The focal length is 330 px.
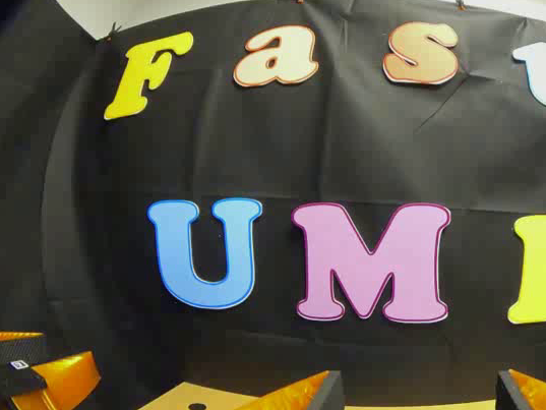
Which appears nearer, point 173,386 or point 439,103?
point 439,103

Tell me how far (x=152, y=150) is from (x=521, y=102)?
3.249 feet

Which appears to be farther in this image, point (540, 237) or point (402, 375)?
point (402, 375)

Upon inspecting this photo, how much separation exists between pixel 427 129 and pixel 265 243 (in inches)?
19.12

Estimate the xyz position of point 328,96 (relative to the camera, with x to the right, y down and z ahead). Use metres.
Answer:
(0.115, -0.296, 0.742)

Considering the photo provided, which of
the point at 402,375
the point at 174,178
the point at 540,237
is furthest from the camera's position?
the point at 174,178

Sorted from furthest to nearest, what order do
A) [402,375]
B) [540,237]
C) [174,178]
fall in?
[174,178] > [402,375] > [540,237]

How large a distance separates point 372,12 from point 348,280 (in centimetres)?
81.3

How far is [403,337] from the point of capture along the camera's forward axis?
2.184 feet

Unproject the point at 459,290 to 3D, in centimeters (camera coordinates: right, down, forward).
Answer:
(40.9, 22.2, 62.1)

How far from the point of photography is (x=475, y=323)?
60.5cm

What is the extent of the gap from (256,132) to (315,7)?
457 mm

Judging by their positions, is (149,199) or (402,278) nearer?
(402,278)

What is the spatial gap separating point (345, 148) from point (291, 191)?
0.554 feet

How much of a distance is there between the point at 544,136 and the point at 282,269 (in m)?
0.747

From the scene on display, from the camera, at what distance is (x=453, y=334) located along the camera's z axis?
0.623 meters

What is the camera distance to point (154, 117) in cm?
90.1

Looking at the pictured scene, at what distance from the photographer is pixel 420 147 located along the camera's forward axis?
26.33 inches

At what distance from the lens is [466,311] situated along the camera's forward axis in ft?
2.013

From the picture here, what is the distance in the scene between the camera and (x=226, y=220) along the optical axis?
2.692 ft

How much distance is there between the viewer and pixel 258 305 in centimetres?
79.2

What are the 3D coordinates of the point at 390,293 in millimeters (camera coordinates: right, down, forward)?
(258, 228, 673)

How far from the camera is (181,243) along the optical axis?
85.2cm
